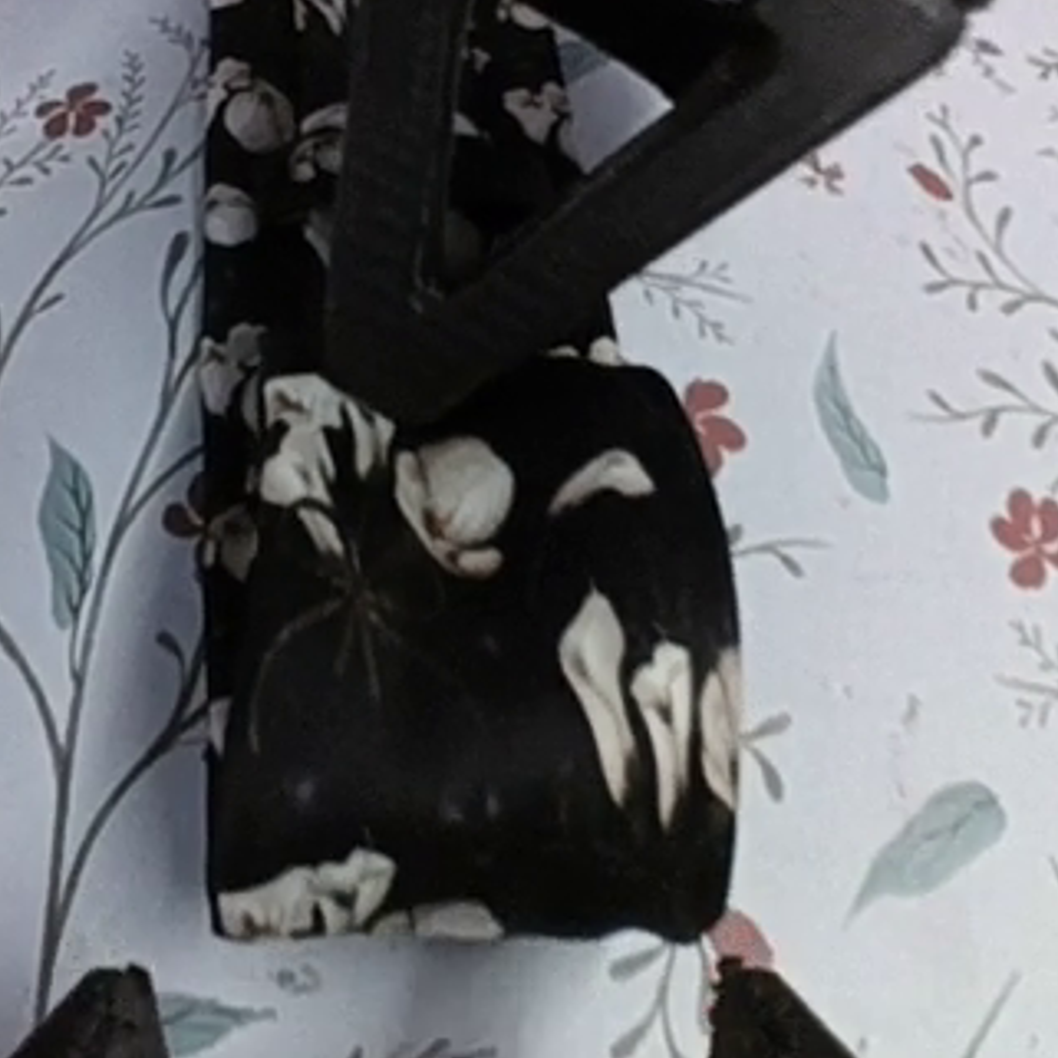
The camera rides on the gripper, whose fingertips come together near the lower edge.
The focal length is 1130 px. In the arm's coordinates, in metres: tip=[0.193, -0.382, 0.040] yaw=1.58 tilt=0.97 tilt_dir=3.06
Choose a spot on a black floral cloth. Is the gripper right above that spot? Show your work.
Black floral cloth: at (472, 611)
Spot straight below the gripper: (397, 1030)
Gap right in the image ≈ 0.003 m
Gap up in the image ≈ 0.039 m
Image right, in the arm's axes = (cos(yaw), sin(yaw)) = (cos(1.58), sin(1.58)) = (-0.009, 1.000)
Image up, in the arm's axes = (-sin(yaw), cos(yaw)) = (-1.000, -0.009)
Move = gap right · image right + gap up · image up = 0.003 · (-0.009, 1.000) + 0.039 · (-1.000, -0.009) = (-0.039, 0.003) m
Target = tip + move = (0.193, -0.382) + (-0.039, 0.003) = (0.154, -0.379) m
Distance to move = √((-0.039)² + 0.003²) = 0.039 m
Lined up (within 0.02 m)? 0.039 ≥ 0.02, so no
